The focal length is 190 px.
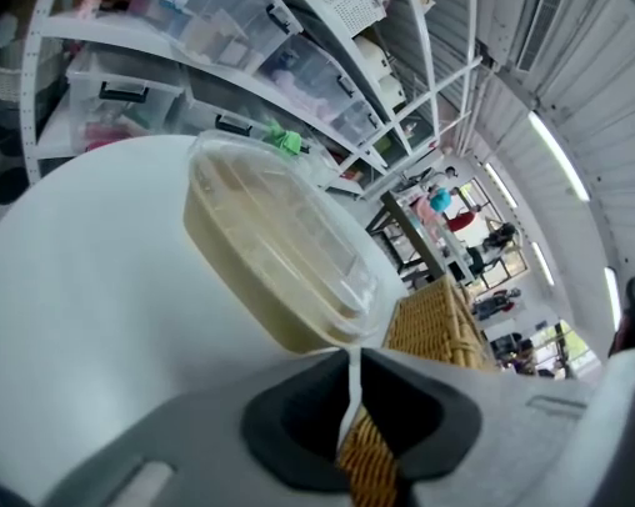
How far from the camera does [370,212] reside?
256.1 centimetres

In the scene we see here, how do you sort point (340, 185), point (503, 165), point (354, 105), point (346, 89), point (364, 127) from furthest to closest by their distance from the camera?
point (503, 165)
point (340, 185)
point (364, 127)
point (354, 105)
point (346, 89)

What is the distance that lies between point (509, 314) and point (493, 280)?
105.5cm

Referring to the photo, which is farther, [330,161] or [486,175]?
[486,175]

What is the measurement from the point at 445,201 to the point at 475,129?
63.89 inches

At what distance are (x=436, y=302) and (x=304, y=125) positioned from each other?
55.93 inches

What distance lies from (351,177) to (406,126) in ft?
2.726

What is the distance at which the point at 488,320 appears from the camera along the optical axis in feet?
12.319

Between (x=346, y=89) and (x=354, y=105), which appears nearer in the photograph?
(x=346, y=89)

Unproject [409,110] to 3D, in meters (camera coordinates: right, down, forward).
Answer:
(0.688, -1.151, 1.183)

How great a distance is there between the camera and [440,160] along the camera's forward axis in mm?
3438

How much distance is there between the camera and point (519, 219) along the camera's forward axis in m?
2.879

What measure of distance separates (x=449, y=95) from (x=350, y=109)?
5.146 feet

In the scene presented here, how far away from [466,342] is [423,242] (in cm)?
92.5

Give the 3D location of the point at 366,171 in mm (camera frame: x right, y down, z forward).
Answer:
(608, -1052, 2246)

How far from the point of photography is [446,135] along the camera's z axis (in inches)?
121.60

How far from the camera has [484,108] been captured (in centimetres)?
200.2

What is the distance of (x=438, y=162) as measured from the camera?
136.91 inches

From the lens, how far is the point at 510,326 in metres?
3.353

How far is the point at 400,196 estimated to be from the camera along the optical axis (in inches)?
40.18

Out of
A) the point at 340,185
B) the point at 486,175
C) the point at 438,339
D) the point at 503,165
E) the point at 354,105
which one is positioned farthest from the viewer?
the point at 486,175

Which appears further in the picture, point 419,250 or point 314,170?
point 314,170

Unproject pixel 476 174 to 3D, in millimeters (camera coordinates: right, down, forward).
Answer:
(3637, -1917, 3304)
